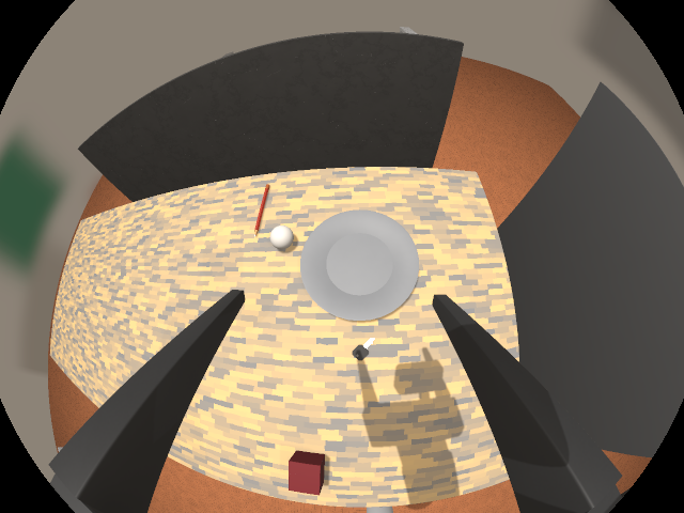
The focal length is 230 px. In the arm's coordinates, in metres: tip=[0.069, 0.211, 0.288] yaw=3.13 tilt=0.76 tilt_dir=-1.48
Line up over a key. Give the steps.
Key: pixel (362, 350)
Spot straight below the gripper: (354, 336)
Gap right in the image ≈ 0.013 m
Gap up in the image ≈ -0.022 m
Image right, in the arm's axes = (cos(yaw), sin(yaw)) = (cos(3.13), sin(3.13)) = (-1.000, 0.012)
Image up, in the arm's axes = (-sin(yaw), cos(yaw)) = (-0.012, -1.000)
Move = gap right × image right + gap up × image up = 0.013 × (-1.000, 0.012) + (-0.022) × (-0.012, -1.000) = (-0.013, 0.022) m
Goal = tip + move = (0.069, 0.211) + (-0.013, 0.022) = (0.056, 0.233) m
Length of the move = √((-0.013)² + 0.022²) = 0.026 m
Lined up before moving (within 0.02 m)? 0.026 ≥ 0.02, so no
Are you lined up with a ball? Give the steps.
Ball: pixel (281, 237)
Spot straight below the gripper: (354, 336)
Gap right in the image ≈ -0.121 m
Gap up in the image ≈ 0.155 m
Image right, in the arm's axes = (cos(yaw), sin(yaw)) = (cos(3.13), sin(3.13)) = (-1.000, 0.012)
Image up, in the arm's axes = (-sin(yaw), cos(yaw)) = (-0.012, -1.000)
Move = gap right × image right + gap up × image up = -0.121 × (-1.000, 0.012) + 0.155 × (-0.012, -1.000) = (0.119, -0.156) m
Goal = tip + move = (0.069, 0.211) + (0.119, -0.156) = (0.188, 0.055) m
Length of the move = √(0.119² + (-0.156)²) = 0.196 m
Lined up (within 0.02 m)? 0.196 ≥ 0.02, so no
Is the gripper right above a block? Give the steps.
Block: pixel (306, 472)
Spot straight below the gripper: (354, 336)
Gap right in the image ≈ -0.063 m
Gap up in the image ≈ -0.217 m
Image right, in the arm's axes = (cos(yaw), sin(yaw)) = (cos(3.13), sin(3.13)) = (-1.000, 0.012)
Image up, in the arm's axes = (-sin(yaw), cos(yaw)) = (-0.012, -1.000)
Move = gap right × image right + gap up × image up = -0.063 × (-1.000, 0.012) + (-0.217) × (-0.012, -1.000) = (0.066, 0.216) m
Goal = tip + move = (0.069, 0.211) + (0.066, 0.216) = (0.135, 0.427) m
Length of the move = √(0.066² + 0.216²) = 0.226 m
Lined up (within 0.02 m)? 0.226 ≥ 0.02, so no
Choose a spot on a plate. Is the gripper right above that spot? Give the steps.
Plate: pixel (359, 265)
Spot straight below the gripper: (354, 336)
Gap right in the image ≈ 0.009 m
Gap up in the image ≈ 0.116 m
Image right, in the arm's axes = (cos(yaw), sin(yaw)) = (cos(3.13), sin(3.13)) = (-1.000, 0.012)
Image up, in the arm's axes = (-sin(yaw), cos(yaw)) = (-0.012, -1.000)
Move = gap right × image right + gap up × image up = 0.009 × (-1.000, 0.012) + 0.116 × (-0.012, -1.000) = (-0.010, -0.116) m
Goal = tip + move = (0.069, 0.211) + (-0.010, -0.116) = (0.059, 0.095) m
Length of the move = √((-0.010)² + (-0.116)²) = 0.116 m
Lined up (within 0.02 m)? 0.116 ≥ 0.02, so no
